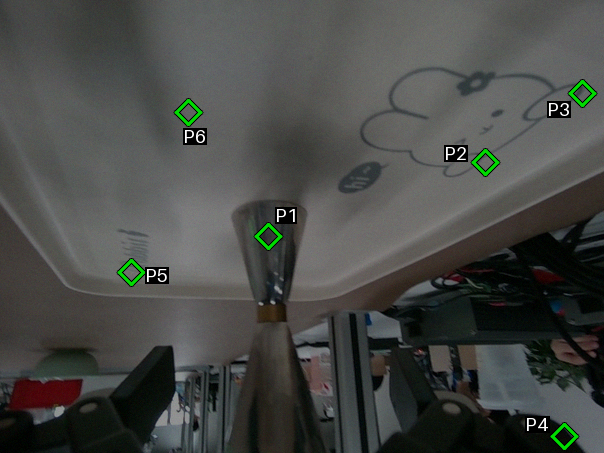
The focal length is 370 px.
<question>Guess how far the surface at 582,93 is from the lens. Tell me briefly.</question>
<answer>It's 121 mm away.</answer>
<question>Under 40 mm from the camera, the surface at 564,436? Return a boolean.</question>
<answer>False</answer>
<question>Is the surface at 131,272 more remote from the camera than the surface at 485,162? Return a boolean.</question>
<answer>True</answer>
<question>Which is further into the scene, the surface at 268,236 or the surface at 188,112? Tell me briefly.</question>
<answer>The more distant is the surface at 268,236.</answer>
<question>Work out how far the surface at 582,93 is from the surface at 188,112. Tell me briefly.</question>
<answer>131 mm or so.</answer>
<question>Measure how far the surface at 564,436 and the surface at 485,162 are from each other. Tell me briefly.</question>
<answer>Somewhere around 105 mm.</answer>
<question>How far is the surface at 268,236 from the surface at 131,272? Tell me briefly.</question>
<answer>Looks like 153 mm.</answer>
